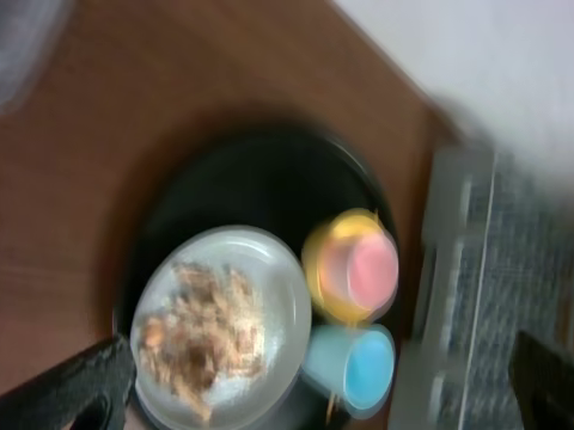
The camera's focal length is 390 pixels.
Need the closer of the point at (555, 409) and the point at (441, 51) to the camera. the point at (555, 409)
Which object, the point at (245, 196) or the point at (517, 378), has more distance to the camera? the point at (245, 196)
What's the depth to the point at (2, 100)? 28.8 cm
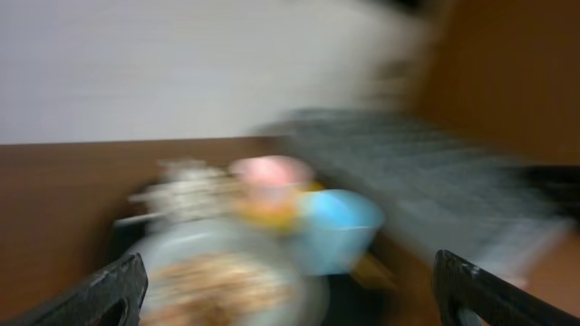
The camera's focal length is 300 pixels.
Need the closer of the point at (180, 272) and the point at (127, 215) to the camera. the point at (180, 272)
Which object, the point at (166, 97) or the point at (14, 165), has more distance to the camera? the point at (166, 97)
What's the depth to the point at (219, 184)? 42.5 cm
